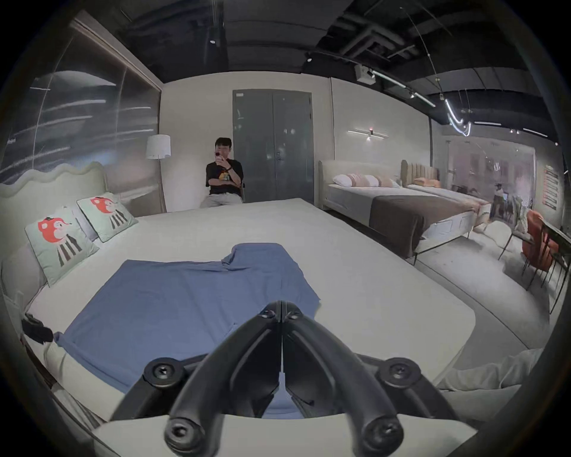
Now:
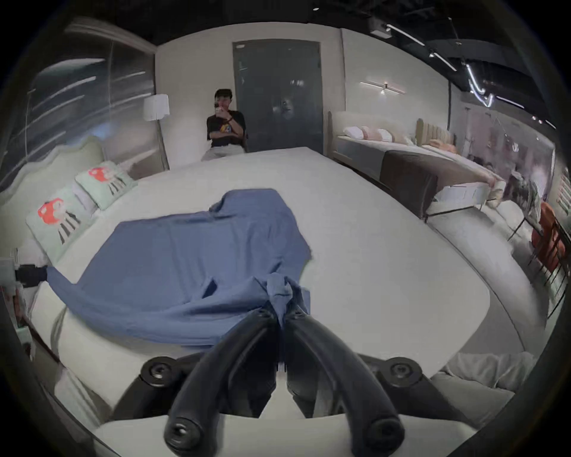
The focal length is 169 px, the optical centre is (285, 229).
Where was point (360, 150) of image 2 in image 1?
[349, 197]
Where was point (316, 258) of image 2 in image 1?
[323, 304]
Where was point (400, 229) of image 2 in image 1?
[391, 274]
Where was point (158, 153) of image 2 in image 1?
[157, 192]
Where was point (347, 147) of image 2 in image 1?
[337, 195]
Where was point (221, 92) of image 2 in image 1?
[221, 141]
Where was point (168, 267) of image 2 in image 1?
[189, 313]
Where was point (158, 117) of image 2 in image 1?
[159, 156]
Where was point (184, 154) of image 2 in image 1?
[182, 196]
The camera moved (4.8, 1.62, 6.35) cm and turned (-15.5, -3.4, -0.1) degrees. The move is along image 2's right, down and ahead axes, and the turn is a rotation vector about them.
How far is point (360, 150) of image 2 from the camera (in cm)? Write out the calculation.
Same point in image 1: (349, 197)
Lens distortion: too large to triangulate
Depth ≈ 192.0 cm
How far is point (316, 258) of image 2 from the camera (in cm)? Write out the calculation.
Same point in image 1: (323, 304)
Lens distortion: too large to triangulate
Depth ≈ 29.1 cm
